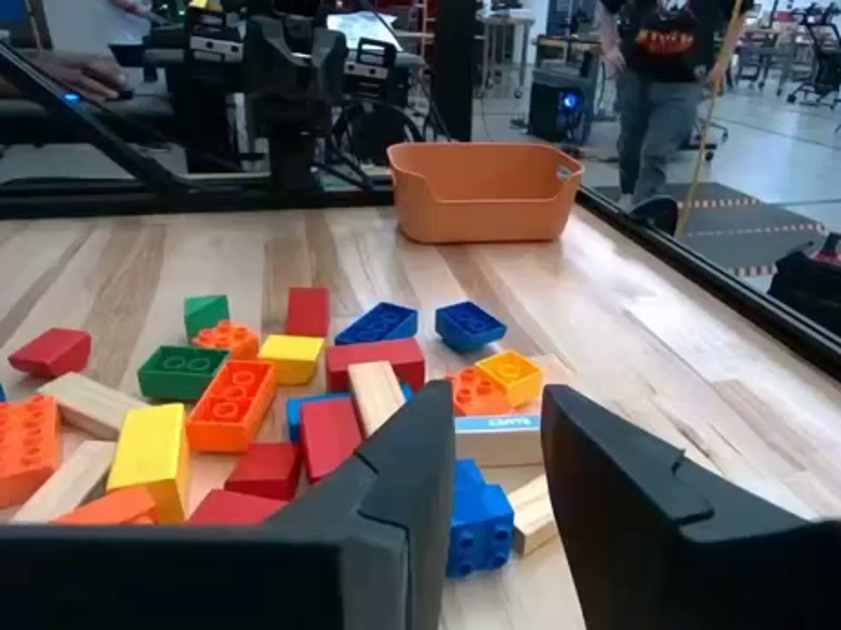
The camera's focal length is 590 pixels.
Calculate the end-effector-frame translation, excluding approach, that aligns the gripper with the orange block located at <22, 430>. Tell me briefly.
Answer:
0.234m to the left and 0.113m down, roughly.
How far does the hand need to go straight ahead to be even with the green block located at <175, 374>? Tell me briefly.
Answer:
0.223m.
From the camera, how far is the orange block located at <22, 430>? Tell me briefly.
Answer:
Looks like 0.307m.
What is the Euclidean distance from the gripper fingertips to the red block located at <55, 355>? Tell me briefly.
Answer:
0.369m from the fingertips.
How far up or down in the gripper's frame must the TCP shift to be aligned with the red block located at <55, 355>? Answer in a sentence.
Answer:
The up/down offset of the red block located at <55, 355> from the tool axis, in gripper coordinates, is 0.104m down.
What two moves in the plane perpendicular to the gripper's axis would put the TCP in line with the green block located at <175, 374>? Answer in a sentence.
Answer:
Move the gripper 0.175m to the left and 0.107m down.
